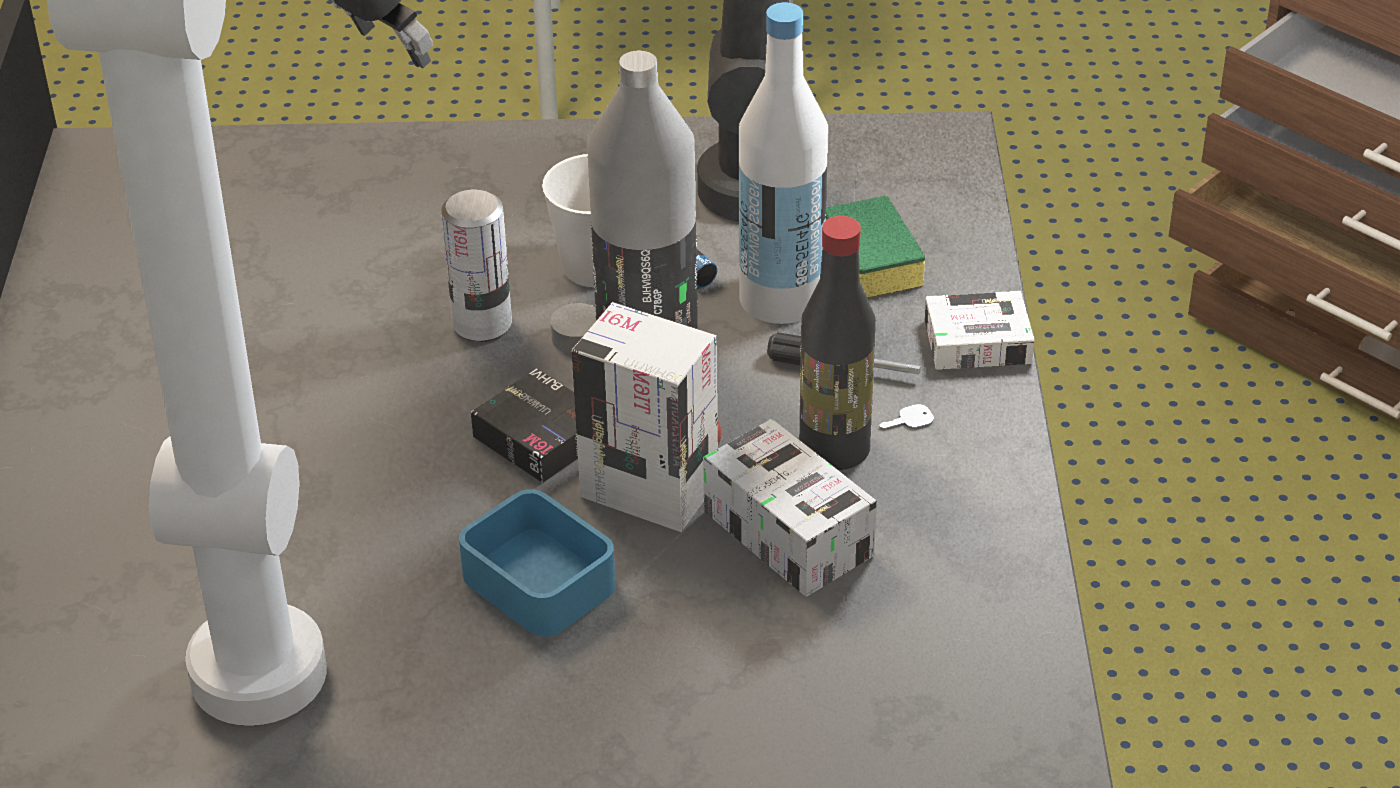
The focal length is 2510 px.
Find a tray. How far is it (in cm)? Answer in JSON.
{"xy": [537, 562], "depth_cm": 200.9}
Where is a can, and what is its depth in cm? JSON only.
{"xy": [477, 265], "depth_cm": 216.3}
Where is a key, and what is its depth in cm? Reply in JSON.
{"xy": [911, 418], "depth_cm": 213.5}
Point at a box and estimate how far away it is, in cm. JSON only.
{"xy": [530, 425], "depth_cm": 209.4}
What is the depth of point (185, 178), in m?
1.591
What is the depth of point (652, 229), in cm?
205.6
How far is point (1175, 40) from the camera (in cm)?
426.8
